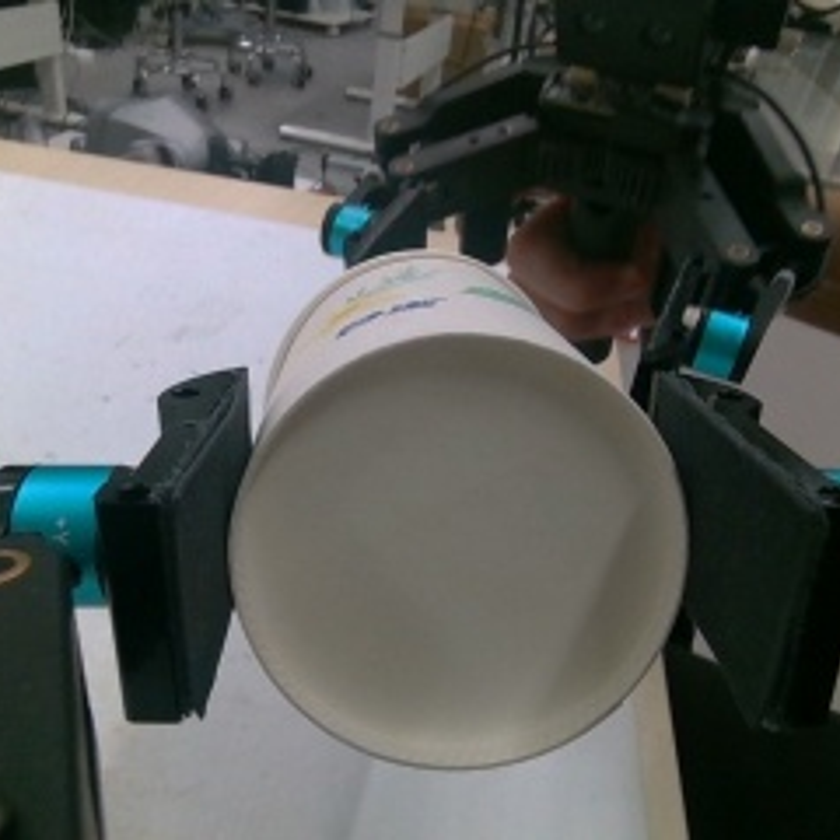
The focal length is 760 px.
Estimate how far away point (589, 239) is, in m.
0.250
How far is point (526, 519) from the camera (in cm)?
8.6
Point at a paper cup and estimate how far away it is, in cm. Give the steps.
Location: (460, 516)
Opposite edges: (281, 687), (596, 373)
Span in the image = sqrt((596 - 281)**2 + (687 - 373)**2) = 445 px
Physical span ~ 5.1 cm
Depth = focal length * physical span / span in the image = 760 * 5.1 / 445 = 8.7 cm
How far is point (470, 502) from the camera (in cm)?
8.6
